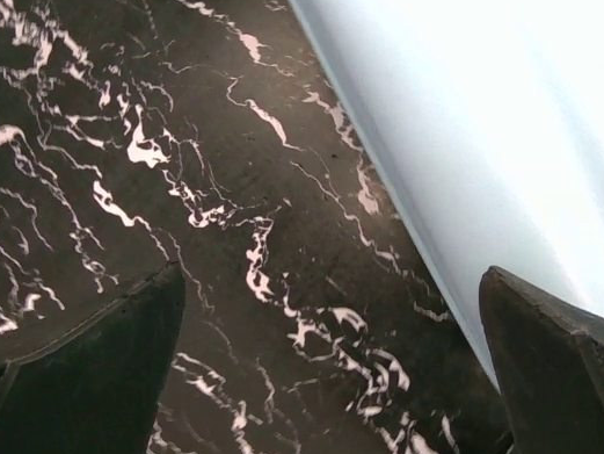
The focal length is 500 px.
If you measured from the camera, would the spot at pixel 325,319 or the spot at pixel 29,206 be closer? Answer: spot at pixel 325,319
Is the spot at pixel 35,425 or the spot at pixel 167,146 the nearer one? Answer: spot at pixel 35,425
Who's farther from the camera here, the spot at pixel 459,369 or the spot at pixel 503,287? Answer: spot at pixel 459,369
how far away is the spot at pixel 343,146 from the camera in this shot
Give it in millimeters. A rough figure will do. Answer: 389
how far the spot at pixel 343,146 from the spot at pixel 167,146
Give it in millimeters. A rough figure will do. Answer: 148
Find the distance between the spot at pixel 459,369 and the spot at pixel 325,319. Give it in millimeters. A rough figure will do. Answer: 105
